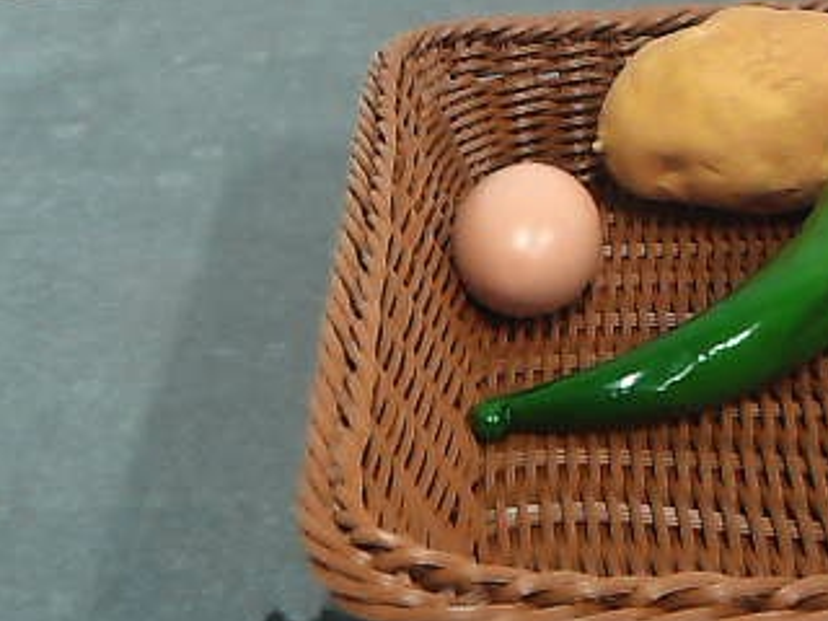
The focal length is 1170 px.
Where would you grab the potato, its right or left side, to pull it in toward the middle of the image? left
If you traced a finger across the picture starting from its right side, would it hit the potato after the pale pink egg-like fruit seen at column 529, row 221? no
